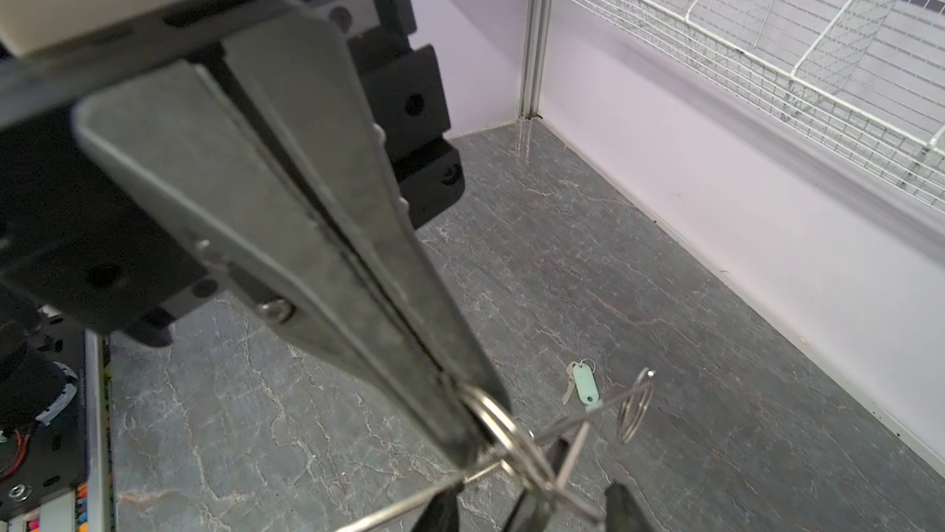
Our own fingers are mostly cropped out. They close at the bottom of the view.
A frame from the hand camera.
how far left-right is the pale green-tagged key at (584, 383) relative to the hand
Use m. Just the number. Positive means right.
+0.062

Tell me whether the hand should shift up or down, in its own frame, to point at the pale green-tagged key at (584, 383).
down

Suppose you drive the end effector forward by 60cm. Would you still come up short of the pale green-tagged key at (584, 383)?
No

